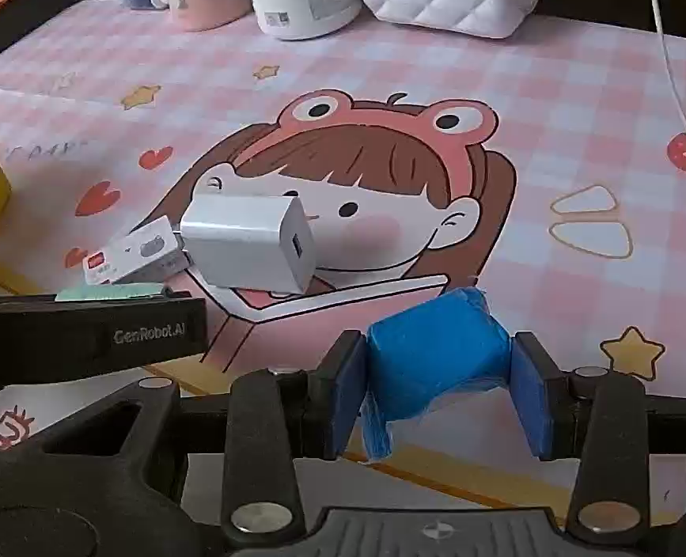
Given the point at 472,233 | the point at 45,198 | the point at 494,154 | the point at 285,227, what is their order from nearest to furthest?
the point at 285,227 → the point at 472,233 → the point at 494,154 → the point at 45,198

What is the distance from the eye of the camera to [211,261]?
0.264 meters

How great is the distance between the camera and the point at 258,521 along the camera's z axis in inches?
2.43

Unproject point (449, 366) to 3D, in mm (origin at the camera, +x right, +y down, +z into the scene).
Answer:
(25, 21, 138)

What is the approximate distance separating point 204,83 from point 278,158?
136mm

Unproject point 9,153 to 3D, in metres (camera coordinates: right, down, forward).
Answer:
(-0.289, -0.095, 0.440)

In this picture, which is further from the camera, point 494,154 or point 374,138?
point 374,138

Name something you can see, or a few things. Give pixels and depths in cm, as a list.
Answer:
- blue wrapped block [436, 357]: 14.0 cm
- plug [250, 246]: 24.7 cm
- box [139, 258]: 28.8 cm

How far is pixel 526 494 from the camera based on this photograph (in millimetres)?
187

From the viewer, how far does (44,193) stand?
0.381 metres

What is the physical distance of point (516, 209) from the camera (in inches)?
10.81

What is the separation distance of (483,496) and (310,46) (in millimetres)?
360

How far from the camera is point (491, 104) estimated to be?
337 mm

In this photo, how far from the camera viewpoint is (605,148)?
28.9cm

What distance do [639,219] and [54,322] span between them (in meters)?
0.245

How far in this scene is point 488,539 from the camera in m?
0.056

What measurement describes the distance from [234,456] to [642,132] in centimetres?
29.9
